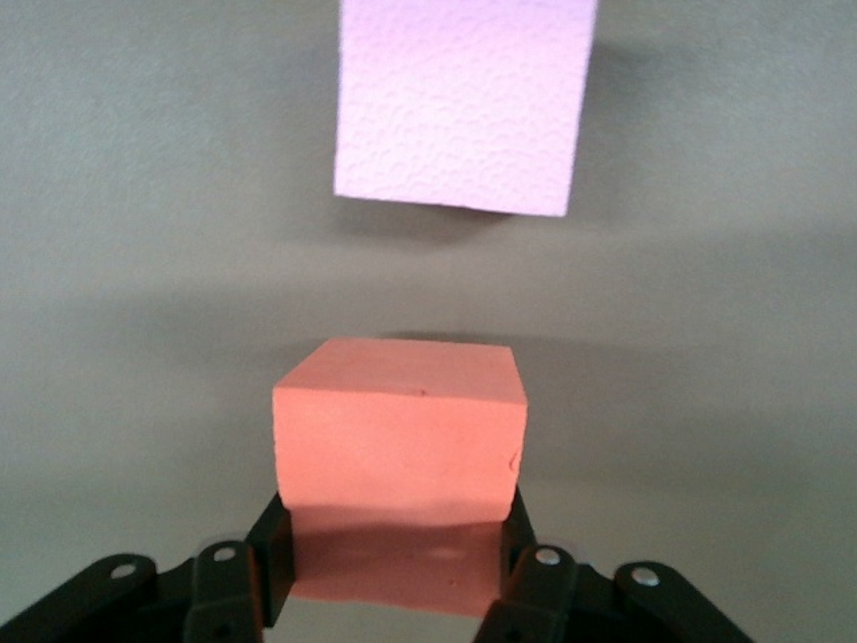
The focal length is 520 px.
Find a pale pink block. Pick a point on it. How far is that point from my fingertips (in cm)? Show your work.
Where the fingertips would meet: pixel (400, 523), depth ≈ 16.4 cm
Pale pink block: pixel (462, 90), depth ≈ 12.3 cm
Forward = object depth - fingertip depth = 12.3 - 16.4 = -4.1 cm
Right of the fingertips ≈ 1.7 cm
Down from the fingertips ≈ -11.9 cm
Distance = √(forward² + right² + down²) = √((-4.1)² + 1.7² + (-11.9)²) = 12.7 cm
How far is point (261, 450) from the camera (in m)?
0.22
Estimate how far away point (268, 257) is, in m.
0.20
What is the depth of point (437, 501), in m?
0.12
